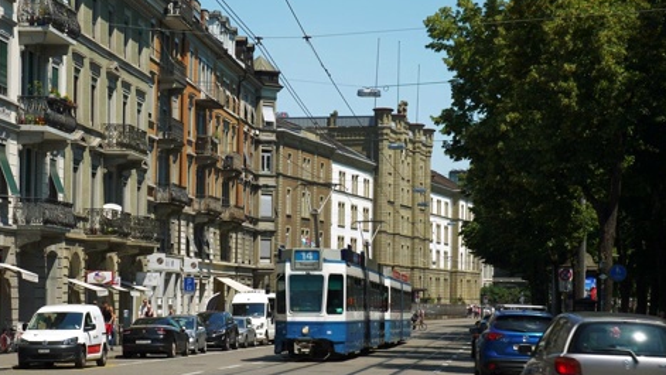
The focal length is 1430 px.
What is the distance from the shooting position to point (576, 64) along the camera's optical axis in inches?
1459

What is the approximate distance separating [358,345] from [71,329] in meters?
11.3

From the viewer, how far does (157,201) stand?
67484mm

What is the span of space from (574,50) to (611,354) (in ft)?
70.3

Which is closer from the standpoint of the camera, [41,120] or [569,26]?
[569,26]

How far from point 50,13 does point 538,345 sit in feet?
108

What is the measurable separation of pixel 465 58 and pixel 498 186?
4.76 m

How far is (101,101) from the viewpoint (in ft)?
186

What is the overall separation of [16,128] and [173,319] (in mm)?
8275

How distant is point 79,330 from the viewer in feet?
121

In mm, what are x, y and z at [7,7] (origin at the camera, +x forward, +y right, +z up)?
(46341, -10573, 5838)

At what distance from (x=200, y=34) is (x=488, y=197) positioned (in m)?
31.6

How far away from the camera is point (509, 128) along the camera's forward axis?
139ft

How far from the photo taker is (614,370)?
16.5 metres

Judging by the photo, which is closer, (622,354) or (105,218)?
(622,354)

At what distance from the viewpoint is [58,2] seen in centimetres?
4892

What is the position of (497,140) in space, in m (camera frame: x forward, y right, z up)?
(44.79, 5.14, 1.46)

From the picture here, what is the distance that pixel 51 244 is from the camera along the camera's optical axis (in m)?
50.1

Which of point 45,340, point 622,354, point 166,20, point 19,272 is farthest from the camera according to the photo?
point 166,20

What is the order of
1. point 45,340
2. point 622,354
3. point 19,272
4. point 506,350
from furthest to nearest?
point 19,272 > point 45,340 > point 506,350 > point 622,354

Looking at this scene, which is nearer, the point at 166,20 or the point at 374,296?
the point at 374,296

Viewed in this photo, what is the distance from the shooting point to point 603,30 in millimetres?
36579

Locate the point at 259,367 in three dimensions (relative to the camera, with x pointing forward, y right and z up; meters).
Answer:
(37.62, -1.94, -4.74)
